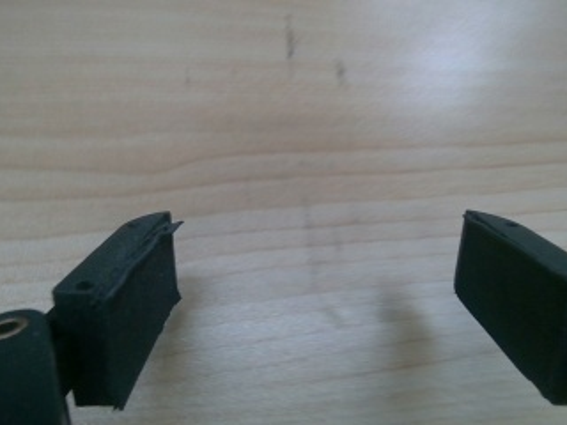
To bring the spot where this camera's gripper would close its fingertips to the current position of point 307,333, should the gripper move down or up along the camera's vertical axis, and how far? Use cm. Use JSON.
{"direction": "down", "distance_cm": 2.8}

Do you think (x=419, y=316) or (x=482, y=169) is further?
(x=482, y=169)

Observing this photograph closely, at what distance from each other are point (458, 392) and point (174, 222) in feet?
0.32

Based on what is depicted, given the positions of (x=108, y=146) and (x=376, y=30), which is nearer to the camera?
(x=108, y=146)

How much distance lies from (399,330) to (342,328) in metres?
0.02

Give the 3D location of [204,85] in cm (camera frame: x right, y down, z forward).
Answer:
(-3.2, -5.1, 15.4)

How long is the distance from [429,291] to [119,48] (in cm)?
15.7

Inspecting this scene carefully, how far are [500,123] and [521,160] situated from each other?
19 millimetres

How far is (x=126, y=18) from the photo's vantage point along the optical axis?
17.3cm

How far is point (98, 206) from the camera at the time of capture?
0.13 m

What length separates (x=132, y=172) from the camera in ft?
0.44

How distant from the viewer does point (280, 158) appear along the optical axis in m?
0.14

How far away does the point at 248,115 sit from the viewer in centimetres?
14.8

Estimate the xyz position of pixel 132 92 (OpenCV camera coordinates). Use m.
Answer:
(-0.061, -0.048, 0.152)

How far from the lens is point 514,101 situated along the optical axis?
16.2cm

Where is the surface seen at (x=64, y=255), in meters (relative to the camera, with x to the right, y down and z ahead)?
(-0.068, 0.013, 0.116)

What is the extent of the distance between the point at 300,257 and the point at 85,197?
7.4 cm

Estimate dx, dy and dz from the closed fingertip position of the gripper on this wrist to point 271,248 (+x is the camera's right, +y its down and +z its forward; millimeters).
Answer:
(-12, 5, 9)

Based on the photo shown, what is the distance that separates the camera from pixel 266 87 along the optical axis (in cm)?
15.6

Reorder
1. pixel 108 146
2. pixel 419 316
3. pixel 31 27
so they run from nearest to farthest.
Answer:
pixel 419 316
pixel 108 146
pixel 31 27

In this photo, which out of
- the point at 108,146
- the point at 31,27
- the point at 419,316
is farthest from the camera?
the point at 31,27

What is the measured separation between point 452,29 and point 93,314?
0.20 m

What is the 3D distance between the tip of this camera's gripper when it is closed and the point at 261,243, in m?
0.02

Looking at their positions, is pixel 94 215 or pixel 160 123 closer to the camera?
pixel 94 215

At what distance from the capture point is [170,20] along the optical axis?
17.3 centimetres

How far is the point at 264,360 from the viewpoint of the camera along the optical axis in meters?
0.11

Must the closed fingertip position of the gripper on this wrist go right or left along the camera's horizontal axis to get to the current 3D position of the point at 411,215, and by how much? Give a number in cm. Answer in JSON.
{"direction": "right", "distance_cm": 3.6}
